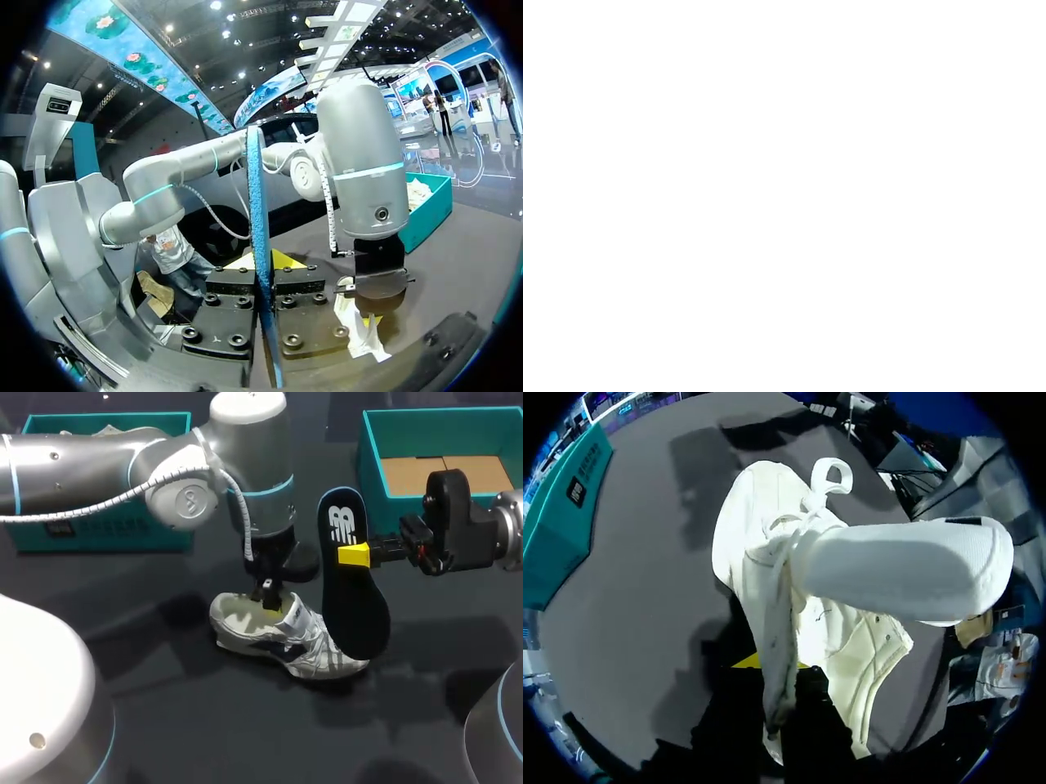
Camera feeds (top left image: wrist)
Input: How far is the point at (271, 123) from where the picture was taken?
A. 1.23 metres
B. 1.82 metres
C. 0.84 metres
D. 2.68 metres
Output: D. 2.68 metres
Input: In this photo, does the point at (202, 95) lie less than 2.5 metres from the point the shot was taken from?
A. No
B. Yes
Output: A. No
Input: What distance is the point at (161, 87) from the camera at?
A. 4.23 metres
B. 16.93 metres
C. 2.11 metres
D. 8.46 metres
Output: A. 4.23 metres
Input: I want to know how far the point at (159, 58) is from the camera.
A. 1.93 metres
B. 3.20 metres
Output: B. 3.20 metres
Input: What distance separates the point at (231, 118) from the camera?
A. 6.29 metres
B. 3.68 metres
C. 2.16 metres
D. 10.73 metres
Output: A. 6.29 metres
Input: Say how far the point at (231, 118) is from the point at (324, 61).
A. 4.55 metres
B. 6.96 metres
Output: A. 4.55 metres
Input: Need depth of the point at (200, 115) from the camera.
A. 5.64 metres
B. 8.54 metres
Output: A. 5.64 metres
